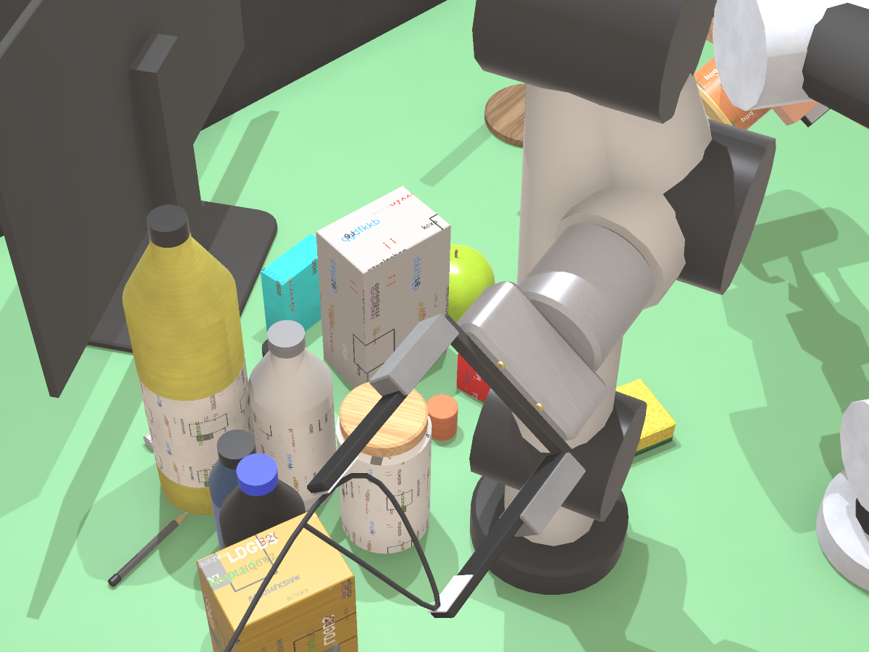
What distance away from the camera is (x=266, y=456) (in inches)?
40.92

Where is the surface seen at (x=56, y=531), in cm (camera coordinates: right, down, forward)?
(-32.8, 17.8, 121.0)

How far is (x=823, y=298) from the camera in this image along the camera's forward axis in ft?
4.662

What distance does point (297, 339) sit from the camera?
110.9 centimetres

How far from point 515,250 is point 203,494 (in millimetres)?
445

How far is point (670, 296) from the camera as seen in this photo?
1.419 metres

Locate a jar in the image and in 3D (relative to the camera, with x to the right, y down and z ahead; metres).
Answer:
(392, 466), at (-0.033, 0.111, 1.105)

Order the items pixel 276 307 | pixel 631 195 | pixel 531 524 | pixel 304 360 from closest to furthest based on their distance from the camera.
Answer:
pixel 531 524 → pixel 631 195 → pixel 304 360 → pixel 276 307

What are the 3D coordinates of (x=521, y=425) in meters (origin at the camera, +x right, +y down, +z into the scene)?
(0.067, 0.077, 1.073)

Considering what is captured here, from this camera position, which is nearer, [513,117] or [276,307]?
[276,307]

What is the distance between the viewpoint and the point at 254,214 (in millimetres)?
1480

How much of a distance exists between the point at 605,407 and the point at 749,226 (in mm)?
207

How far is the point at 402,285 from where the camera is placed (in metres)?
1.244

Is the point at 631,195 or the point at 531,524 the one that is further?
the point at 631,195

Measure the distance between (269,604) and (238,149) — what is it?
72.8cm

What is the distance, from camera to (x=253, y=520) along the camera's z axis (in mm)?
1042

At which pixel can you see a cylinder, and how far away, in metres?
(442, 416), 1.263 metres

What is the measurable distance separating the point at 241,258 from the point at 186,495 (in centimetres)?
31.3

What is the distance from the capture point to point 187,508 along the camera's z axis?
4.007 feet
